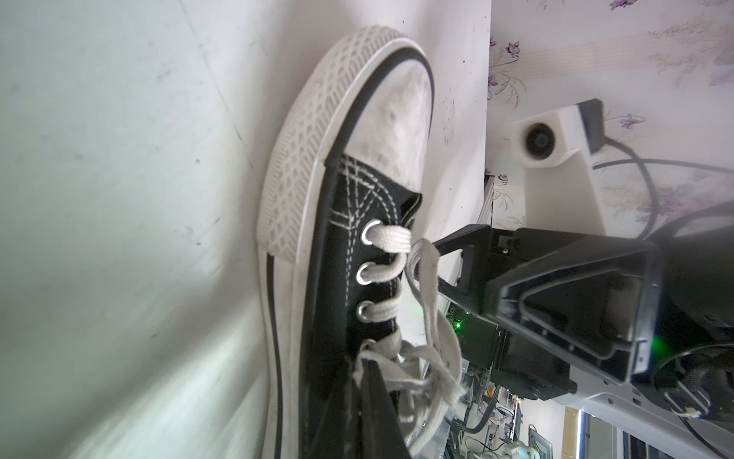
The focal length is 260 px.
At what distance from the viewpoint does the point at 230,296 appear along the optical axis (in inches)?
3.48

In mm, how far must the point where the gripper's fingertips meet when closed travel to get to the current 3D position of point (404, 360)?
30

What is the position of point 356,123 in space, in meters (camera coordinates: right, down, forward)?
(-0.002, -0.029, 0.079)

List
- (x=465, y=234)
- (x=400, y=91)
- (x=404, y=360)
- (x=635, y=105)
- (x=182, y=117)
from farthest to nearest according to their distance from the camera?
1. (x=635, y=105)
2. (x=465, y=234)
3. (x=404, y=360)
4. (x=400, y=91)
5. (x=182, y=117)

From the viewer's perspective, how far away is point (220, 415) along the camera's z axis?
0.095 metres

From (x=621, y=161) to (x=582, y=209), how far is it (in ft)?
1.339

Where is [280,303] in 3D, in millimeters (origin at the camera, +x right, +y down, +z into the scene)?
(-29, 25, 89)

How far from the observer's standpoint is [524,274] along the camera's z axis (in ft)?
0.415

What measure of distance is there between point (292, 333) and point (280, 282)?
18 mm

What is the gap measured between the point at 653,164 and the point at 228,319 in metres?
0.623

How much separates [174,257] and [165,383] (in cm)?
3.8

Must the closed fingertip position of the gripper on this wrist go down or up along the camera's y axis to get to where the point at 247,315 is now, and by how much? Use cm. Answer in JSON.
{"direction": "up", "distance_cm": 1.9}

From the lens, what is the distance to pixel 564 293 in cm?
13.2

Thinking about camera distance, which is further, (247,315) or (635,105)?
(635,105)

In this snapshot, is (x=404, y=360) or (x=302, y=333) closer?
(x=302, y=333)

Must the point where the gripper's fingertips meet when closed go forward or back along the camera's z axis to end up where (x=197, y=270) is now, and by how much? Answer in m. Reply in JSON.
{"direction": "back", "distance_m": 0.019}

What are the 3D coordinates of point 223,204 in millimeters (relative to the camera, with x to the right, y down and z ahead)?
(-42, -6, 79)

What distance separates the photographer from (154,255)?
6.5cm

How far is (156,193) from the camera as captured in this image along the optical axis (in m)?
0.062

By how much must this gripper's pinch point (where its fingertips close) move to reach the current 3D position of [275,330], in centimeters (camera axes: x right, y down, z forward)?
(-3.2, -1.4, 0.0)

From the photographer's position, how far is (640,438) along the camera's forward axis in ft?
0.946

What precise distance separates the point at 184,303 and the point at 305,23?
95 millimetres

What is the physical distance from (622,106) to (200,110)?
1.823 feet

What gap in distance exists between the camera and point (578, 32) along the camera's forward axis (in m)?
0.355

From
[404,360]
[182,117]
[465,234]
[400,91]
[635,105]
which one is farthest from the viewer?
[635,105]

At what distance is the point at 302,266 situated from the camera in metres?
0.082
